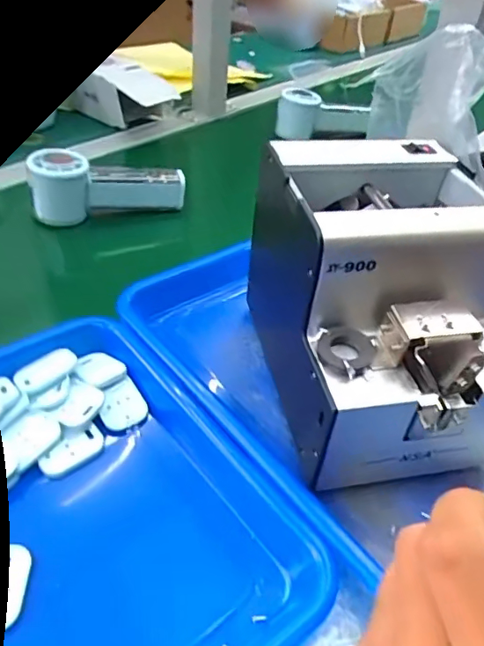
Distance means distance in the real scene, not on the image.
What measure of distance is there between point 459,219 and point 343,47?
111.8cm

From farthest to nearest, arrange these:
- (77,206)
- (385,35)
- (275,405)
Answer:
(385,35) → (77,206) → (275,405)

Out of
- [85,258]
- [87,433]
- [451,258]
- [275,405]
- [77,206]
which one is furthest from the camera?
[85,258]

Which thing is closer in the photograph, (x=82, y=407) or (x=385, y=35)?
(x=82, y=407)

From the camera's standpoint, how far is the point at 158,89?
2.543 ft

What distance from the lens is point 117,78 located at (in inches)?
29.85

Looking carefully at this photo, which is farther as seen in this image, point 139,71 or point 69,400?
point 139,71

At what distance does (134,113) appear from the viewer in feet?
2.305

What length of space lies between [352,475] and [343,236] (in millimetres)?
140

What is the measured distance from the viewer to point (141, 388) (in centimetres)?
34.9

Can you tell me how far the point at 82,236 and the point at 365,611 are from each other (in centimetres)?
44.3

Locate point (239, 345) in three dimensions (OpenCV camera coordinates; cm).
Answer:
(-0.2, 1.7, 39.8)

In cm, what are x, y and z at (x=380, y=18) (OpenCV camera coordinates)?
(33.3, -73.0, 123.1)

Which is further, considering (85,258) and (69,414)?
(85,258)

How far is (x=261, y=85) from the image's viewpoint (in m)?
0.924

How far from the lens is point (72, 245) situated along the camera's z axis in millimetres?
558

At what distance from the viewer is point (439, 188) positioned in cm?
34.0

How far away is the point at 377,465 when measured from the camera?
11.65 inches

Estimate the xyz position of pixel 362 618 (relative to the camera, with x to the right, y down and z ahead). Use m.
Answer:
(0.059, 0.146, 0.253)

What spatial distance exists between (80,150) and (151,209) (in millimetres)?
266

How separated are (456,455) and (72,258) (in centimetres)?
44.1

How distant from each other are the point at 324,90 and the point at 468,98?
2.111ft

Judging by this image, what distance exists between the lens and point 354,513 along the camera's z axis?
0.295 metres
